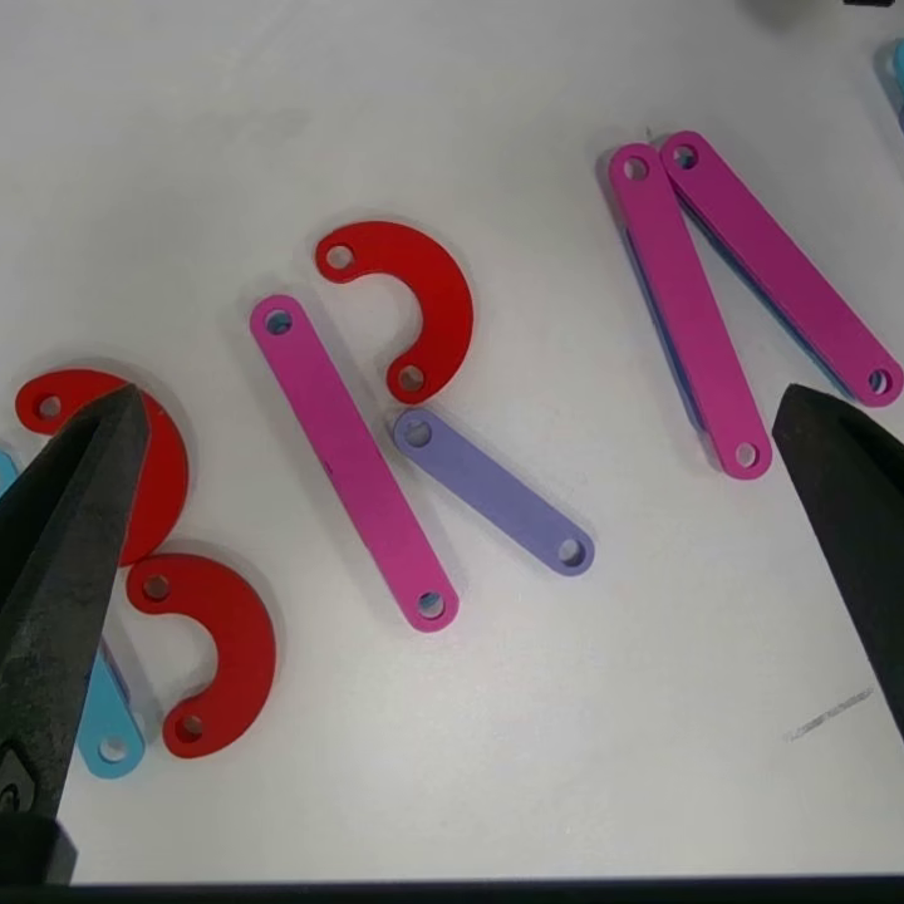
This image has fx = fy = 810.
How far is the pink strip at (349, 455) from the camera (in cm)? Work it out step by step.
Real size ≈ 13.1 cm
Edge pixels: (265, 298), (441, 627)
Apparent size = sqrt((441 - 265)^2 + (627 - 298)^2) = 373 px
Distance from the camera = focal length * real size / apparent size = 810 * 13.1 / 373 = 28.4 cm
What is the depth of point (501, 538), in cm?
29.9
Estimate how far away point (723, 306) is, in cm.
30.8
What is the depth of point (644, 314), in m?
0.305
